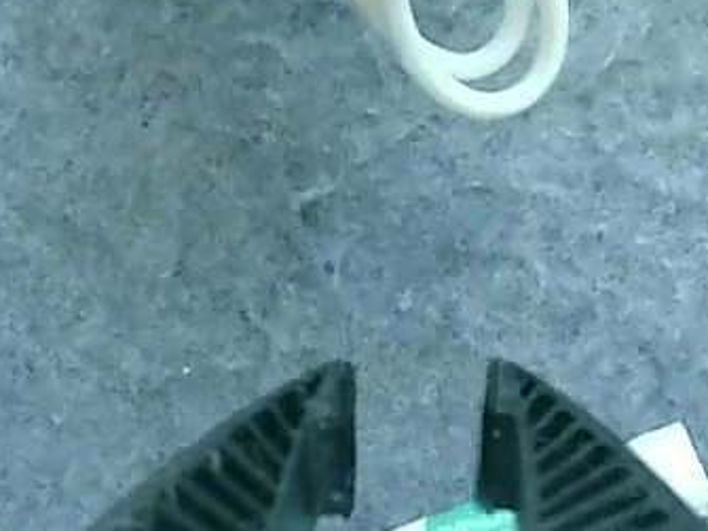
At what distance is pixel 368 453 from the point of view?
0.230 metres

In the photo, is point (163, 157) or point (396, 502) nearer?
point (396, 502)

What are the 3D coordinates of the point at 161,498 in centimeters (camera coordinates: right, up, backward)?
(-2.0, -2.4, -10.2)

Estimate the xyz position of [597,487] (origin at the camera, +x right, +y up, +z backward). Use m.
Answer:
(0.026, -0.024, -0.104)

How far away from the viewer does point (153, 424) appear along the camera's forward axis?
0.820 ft

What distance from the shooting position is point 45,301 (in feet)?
0.874

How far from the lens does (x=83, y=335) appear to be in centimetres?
26.1

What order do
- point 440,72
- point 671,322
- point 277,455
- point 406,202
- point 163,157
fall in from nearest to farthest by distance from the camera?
point 277,455 → point 440,72 → point 671,322 → point 406,202 → point 163,157

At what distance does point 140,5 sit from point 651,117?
0.147 metres

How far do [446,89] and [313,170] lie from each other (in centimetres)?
7.5

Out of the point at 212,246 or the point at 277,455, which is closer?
the point at 277,455

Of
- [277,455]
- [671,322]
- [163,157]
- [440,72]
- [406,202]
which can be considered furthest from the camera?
[163,157]

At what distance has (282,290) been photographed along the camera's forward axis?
0.800 feet

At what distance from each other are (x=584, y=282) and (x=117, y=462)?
0.126m

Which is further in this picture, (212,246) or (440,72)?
(212,246)

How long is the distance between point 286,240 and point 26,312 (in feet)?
0.252

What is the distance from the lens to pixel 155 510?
100mm

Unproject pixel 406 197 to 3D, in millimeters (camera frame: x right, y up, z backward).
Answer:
(13, 17, -237)

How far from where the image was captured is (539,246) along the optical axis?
8.84 inches

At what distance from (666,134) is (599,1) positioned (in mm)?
39

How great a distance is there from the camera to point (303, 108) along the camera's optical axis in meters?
0.251

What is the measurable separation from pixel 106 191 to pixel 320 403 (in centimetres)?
16.4

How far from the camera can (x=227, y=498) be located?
103 millimetres
